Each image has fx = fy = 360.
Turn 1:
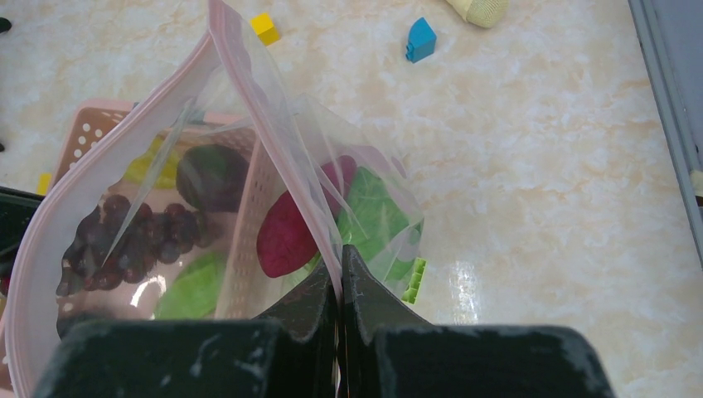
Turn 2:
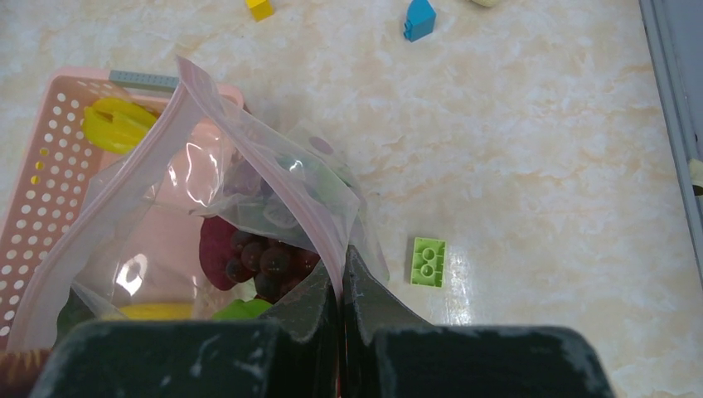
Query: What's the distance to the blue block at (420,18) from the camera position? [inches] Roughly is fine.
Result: 15
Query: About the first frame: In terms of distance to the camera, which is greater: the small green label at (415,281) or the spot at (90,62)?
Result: spot at (90,62)
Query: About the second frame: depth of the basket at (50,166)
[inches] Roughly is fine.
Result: 14
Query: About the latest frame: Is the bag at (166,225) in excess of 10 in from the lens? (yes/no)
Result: yes
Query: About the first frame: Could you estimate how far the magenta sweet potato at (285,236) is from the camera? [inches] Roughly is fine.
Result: 10
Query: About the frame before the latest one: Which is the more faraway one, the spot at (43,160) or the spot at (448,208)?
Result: spot at (43,160)
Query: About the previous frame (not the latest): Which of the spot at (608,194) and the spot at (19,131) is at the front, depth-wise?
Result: spot at (608,194)
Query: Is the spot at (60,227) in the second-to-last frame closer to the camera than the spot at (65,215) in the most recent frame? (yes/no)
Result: yes
